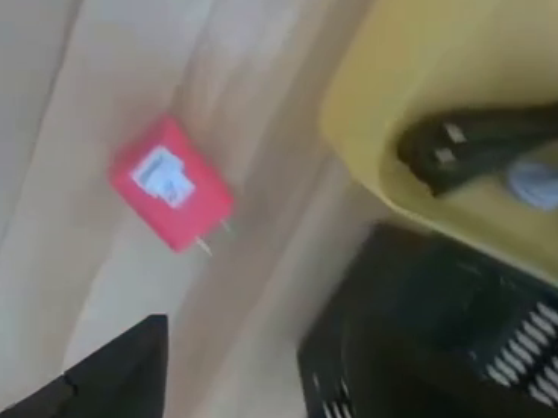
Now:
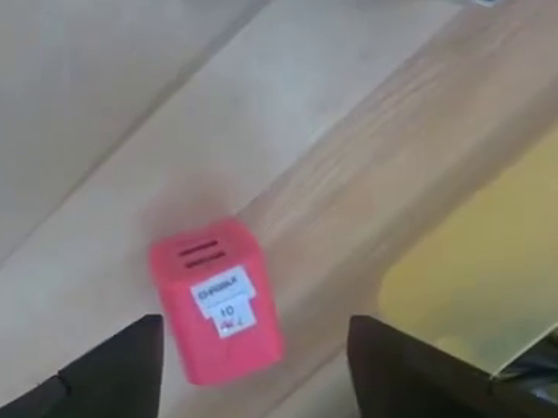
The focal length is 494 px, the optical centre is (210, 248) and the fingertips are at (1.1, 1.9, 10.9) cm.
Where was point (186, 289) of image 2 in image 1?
[129, 178]
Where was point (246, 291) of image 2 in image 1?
[176, 165]
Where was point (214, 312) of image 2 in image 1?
[159, 190]
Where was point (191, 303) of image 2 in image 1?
[138, 188]
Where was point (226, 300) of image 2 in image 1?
[164, 177]
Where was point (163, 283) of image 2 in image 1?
[113, 180]
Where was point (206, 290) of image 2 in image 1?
[144, 173]
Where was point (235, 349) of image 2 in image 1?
[190, 214]
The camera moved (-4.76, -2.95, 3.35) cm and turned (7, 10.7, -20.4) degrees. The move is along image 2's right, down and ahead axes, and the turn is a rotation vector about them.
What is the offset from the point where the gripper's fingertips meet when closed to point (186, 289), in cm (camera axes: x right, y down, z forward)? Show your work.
Same point in image 1: (129, 178)
Lens distortion: small
Without the rotation = (129, 178) rotated by (-7, -10.7, 20.4) degrees = (54, 195)
Shift in x = 54 - 186 = -132 px
Pixels from centre = 54 - 210 = -156 px
Depth = (focal length * move right - pixels from centre * move ahead) / shift = (494 * (-4.76) - (-156) * 3.35) / (-132) = (-2351.44 - (-522.6)) / (-132) = -1828.84 / (-132) = 13.9 cm
Right of the camera = (x - centre x) * depth / focal length = (186 - 210) * 13.9 / 494 = -0.7 cm
Down from the camera = (y - centre y) * depth / focal length = (289 - 248) * 13.9 / 494 = 1.2 cm
Offset = (right, down, depth) - fingertips = (-0.7, 1.2, 13.9) - (1.1, 1.9, 10.9) = (-1.8, -0.7, 3.0) cm
Would the fingertips close on that exact spot? no
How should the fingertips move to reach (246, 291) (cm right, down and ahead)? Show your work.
Same point in image 1: (176, 165)
Lens distortion: small
Without the rotation = (176, 165) rotated by (-7, -10.7, 20.4) degrees = (105, 201)
Shift in x = 105 - 246 = -141 px
Pixels from centre = 105 - 210 = -105 px
Depth = (focal length * move right - pixels from centre * move ahead) / shift = (494 * (-4.76) - (-105) * 3.35) / (-141) = (-2351.44 - (-351.75)) / (-141) = -1999.69 / (-141) = 14.2 cm
Right of the camera = (x - centre x) * depth / focal length = (246 - 210) * 14.2 / 494 = 1.0 cm
Down from the camera = (y - centre y) * depth / focal length = (291 - 248) * 14.2 / 494 = 1.2 cm
Offset = (right, down, depth) - fingertips = (1.0, 1.2, 14.2) - (1.1, 1.9, 10.9) = (-0.1, -0.7, 3.3) cm
Would the fingertips close on that exact spot? no
